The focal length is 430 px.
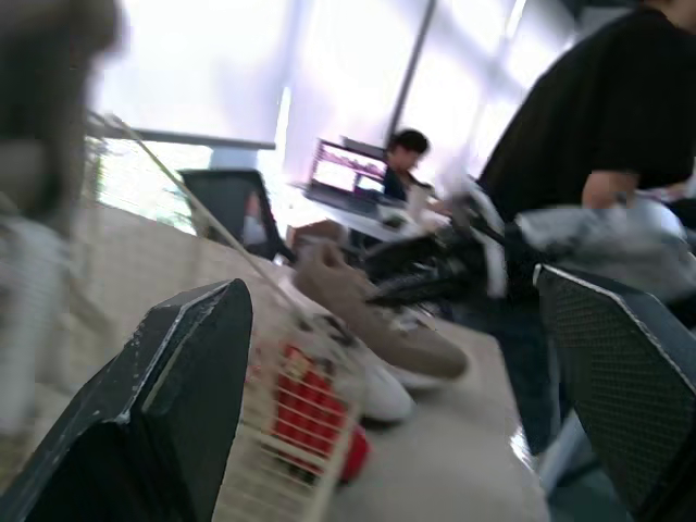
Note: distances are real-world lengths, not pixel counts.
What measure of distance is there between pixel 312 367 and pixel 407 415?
11.6 cm

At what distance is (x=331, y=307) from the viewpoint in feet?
1.713

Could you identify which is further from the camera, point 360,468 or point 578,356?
point 360,468

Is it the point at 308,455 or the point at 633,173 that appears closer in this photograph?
the point at 308,455

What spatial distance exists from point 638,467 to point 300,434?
1.017 ft

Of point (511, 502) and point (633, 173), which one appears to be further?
point (633, 173)

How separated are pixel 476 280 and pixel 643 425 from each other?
27.8cm

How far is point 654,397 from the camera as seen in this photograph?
0.064 m

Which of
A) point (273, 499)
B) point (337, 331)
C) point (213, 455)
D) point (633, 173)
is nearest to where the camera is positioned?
point (213, 455)

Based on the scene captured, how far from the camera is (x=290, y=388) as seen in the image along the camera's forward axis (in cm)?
37.4

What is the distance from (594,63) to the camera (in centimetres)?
89.4

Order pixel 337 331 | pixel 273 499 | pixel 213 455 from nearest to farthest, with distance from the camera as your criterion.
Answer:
pixel 213 455 < pixel 273 499 < pixel 337 331

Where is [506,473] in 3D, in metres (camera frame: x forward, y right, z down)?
(0.414, 0.149, 0.204)

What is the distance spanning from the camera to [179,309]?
0.074m

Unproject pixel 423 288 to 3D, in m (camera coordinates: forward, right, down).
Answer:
(0.350, 0.059, 0.022)

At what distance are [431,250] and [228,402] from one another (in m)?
0.306

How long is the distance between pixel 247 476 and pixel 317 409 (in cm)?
7.3

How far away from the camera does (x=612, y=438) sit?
0.243 ft

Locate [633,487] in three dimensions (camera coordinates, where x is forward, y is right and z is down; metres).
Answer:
(0.069, 0.045, 0.036)

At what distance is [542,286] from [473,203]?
9.90 inches

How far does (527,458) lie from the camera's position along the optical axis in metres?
0.446

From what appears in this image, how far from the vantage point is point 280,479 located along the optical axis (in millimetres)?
336

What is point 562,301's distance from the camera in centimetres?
9.2
